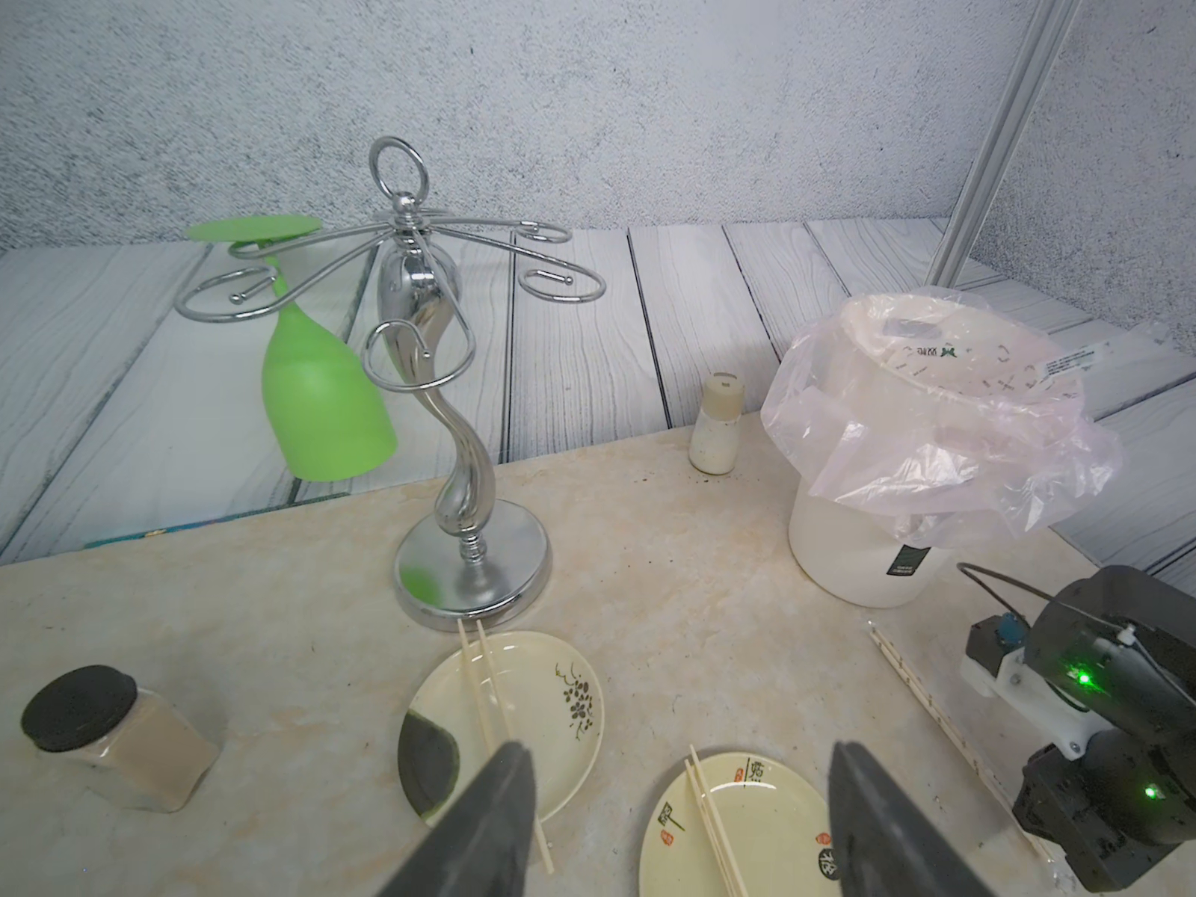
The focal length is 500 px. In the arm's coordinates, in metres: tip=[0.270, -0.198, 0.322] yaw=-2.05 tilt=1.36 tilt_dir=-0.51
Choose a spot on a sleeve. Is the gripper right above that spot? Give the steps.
Sleeve: at (931, 702)
Spot straight below the gripper: below the image
Error right in the image ≈ 0.273 m
Error up in the image ≈ 0.184 m
Image right, in the arm's axes = (cos(yaw), sin(yaw)) = (cos(-2.05), sin(-2.05)) = (-0.461, -0.887)
Image up, in the arm's axes = (-sin(yaw), cos(yaw)) = (0.887, -0.461)
Move = error right × image right + error up × image up = 0.273 × (-0.461, -0.887) + 0.184 × (0.887, -0.461) = (0.037, -0.327) m
Target = tip + move = (0.270, -0.198) + (0.037, -0.327) = (0.307, -0.525) m
Length of the move = √(0.037² + (-0.327)²) = 0.329 m
Lined up (within 0.02 m)? 0.329 ≥ 0.02, so no
